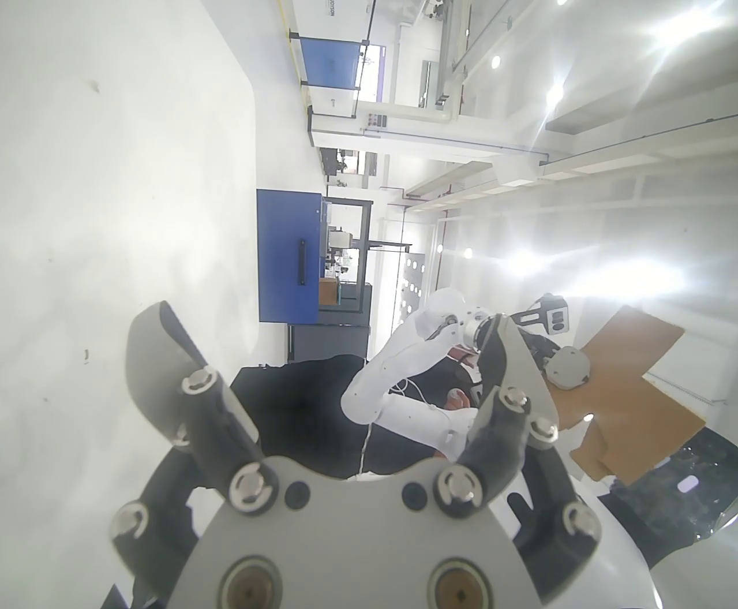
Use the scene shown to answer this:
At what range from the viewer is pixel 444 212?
7551mm

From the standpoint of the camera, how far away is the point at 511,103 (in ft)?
15.882

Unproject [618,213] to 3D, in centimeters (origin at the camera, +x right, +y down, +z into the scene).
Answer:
(368.6, -134.5, 398.7)

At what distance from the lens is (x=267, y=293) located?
0.815 meters

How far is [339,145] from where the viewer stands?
5.992 m

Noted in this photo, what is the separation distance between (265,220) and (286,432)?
662mm

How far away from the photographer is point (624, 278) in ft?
12.947

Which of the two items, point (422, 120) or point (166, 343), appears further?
point (422, 120)

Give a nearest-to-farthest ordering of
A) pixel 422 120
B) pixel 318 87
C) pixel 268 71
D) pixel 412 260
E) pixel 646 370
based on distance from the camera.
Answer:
pixel 646 370
pixel 268 71
pixel 318 87
pixel 422 120
pixel 412 260

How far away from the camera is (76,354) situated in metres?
0.185

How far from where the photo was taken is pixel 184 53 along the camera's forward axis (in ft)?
0.977

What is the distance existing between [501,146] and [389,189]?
291.5 cm

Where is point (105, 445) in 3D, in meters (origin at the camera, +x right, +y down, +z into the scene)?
(-0.225, 0.121, 0.213)

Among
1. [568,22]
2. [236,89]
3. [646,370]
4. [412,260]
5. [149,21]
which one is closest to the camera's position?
[149,21]

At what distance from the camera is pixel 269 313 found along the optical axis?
0.835 meters

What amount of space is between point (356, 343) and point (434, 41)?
242.06 inches

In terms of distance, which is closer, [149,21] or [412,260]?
[149,21]

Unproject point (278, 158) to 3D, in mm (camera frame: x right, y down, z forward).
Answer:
(-1224, -1976, 3645)

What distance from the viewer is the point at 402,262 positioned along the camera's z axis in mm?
7623

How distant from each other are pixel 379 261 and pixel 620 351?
7.152 meters

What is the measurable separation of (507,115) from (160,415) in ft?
21.492

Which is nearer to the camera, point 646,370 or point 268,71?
point 646,370

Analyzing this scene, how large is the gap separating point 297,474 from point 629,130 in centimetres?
593.1
